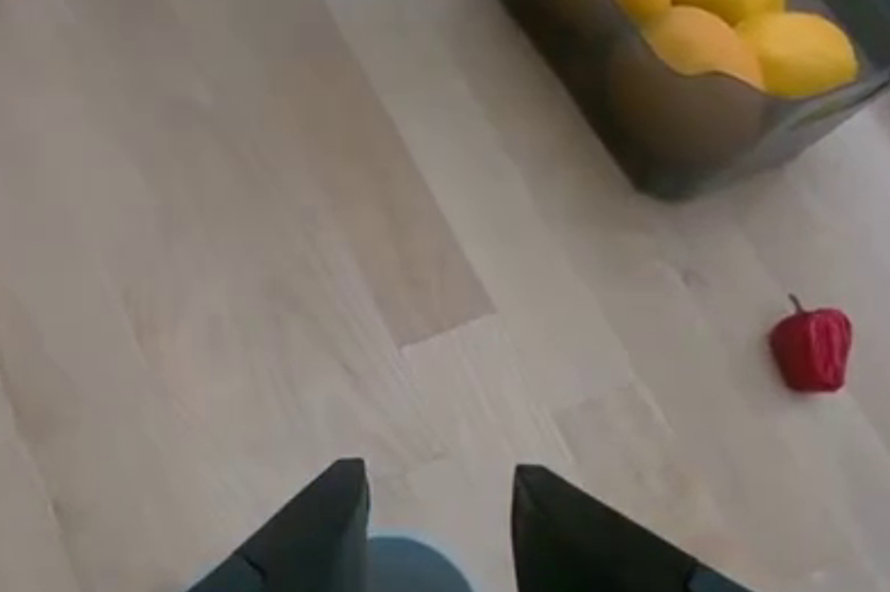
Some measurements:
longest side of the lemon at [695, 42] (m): 0.053
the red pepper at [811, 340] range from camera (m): 0.322
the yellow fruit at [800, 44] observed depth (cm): 33.9
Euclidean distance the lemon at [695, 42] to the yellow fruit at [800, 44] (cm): 6.3
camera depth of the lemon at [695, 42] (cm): 31.8
